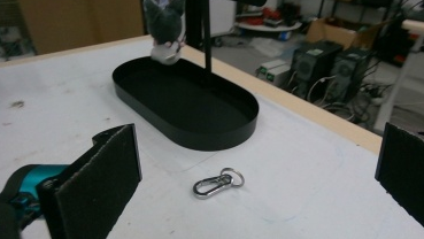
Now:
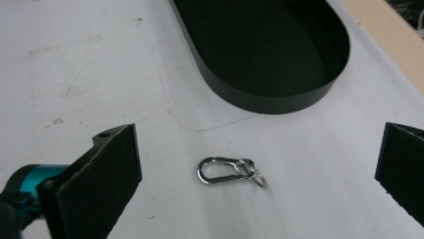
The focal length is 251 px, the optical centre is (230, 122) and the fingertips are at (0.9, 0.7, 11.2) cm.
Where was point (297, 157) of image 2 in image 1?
[253, 166]
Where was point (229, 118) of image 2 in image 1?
[200, 158]
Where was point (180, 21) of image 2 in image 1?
[144, 110]
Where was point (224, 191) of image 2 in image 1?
[216, 198]
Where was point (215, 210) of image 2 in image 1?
[216, 211]
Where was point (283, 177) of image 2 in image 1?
[250, 179]
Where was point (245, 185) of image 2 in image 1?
[228, 190]
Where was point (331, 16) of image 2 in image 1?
[239, 90]
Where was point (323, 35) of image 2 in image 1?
[238, 101]
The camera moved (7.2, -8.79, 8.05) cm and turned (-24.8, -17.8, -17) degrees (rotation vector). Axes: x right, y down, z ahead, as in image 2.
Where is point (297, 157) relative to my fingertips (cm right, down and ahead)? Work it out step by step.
Same point in image 1: (253, 166)
Lens distortion: small
Without the rotation = (253, 166) rotated by (24.8, 17.8, 17) degrees = (339, 73)
Disparity in y = 73 - 157 = -84 px
Pixels from centre = 73 - 122 = -49 px
Depth = (focal length * move down - pixels from centre * move ahead) / disparity = (251 * (-8.79) - (-49) * 8.05) / (-84) = (-2206.29 - (-394.45)) / (-84) = -1811.84 / (-84) = 21.6 cm
Right of the camera = (x - centre x) * depth / focal length = (297 - 230) * 21.6 / 251 = 5.8 cm
Down from the camera = (y - centre y) * depth / focal length = (157 - 122) * 21.6 / 251 = 3.0 cm
Offset = (right, down, depth) - fingertips = (5.8, 3.0, 21.6) - (0.9, 0.7, 11.2) = (4.9, 2.3, 10.4) cm
Would closing now pinch that exact spot? no
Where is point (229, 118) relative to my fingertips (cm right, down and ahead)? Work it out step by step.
Same point in image 1: (200, 158)
Lens distortion: small
Without the rotation = (200, 158) rotated by (24.8, 17.8, 17) degrees = (286, 49)
Disparity in y = 49 - 118 = -69 px
Pixels from centre = 49 - 122 = -73 px
Depth = (focal length * move down - pixels from centre * move ahead) / disparity = (251 * (-8.79) - (-73) * 8.05) / (-69) = (-2206.29 - (-587.65)) / (-69) = -1618.64 / (-69) = 23.5 cm
Right of the camera = (x - centre x) * depth / focal length = (229 - 230) * 23.5 / 251 = -0.1 cm
Down from the camera = (y - centre y) * depth / focal length = (118 - 122) * 23.5 / 251 = -0.4 cm
Offset = (right, down, depth) - fingertips = (-0.1, -0.4, 23.5) - (0.9, 0.7, 11.2) = (-1.0, -1.1, 12.3) cm
Would closing now pinch that exact spot? no
